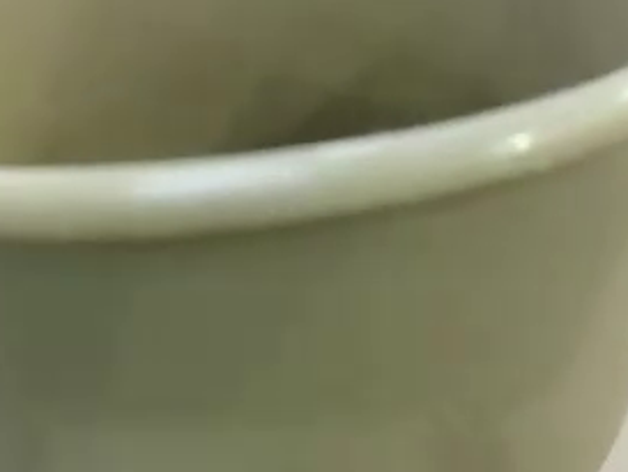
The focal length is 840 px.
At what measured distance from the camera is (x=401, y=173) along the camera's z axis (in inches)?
1.88

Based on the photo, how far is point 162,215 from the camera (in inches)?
1.84

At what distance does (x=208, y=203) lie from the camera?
47 millimetres

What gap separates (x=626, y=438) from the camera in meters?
0.26

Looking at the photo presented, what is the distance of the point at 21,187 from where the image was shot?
48 mm
